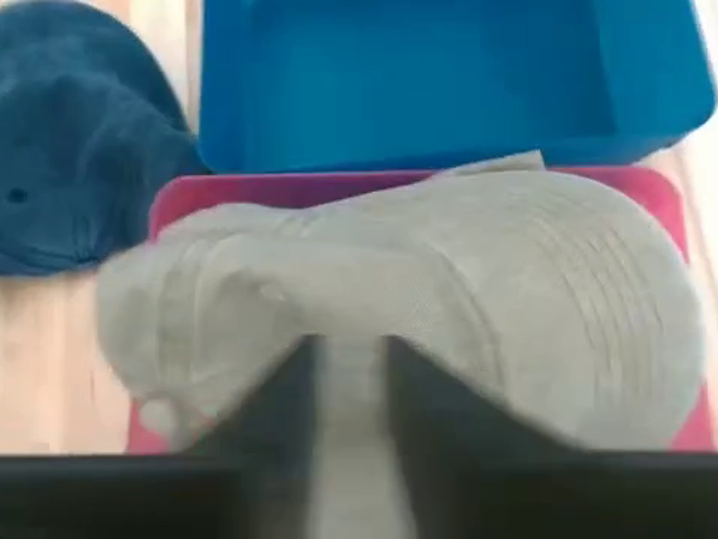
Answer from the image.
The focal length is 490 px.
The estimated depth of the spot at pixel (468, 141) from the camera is 32 centimeters.
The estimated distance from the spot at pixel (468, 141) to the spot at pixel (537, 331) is 22 centimeters.
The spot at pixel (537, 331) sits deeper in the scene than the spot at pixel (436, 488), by 5 centimeters.
